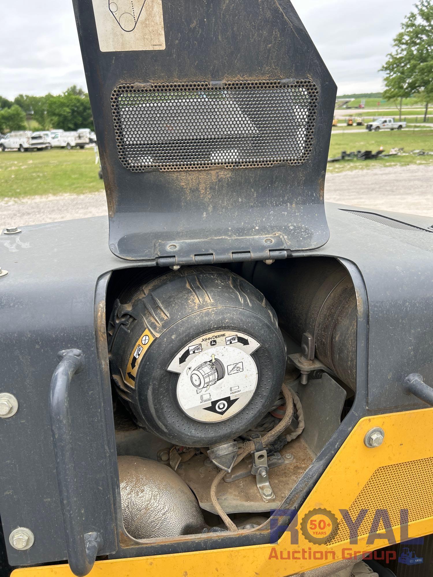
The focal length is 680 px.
For my lab report, what is the width of the john deere air filter canister?
(A) 0.44 m (B) 0.24 m
(B)
How long is the perforated metal grille panel near (213, 123) in actual size?
(A) 0.17 m (B) 0.27 m (C) 0.11 m
(B)
Length of the metal clamp near (262, 475) (longest side)?
(A) 0.02 m (B) 0.05 m (C) 0.08 m (D) 0.03 m
(C)
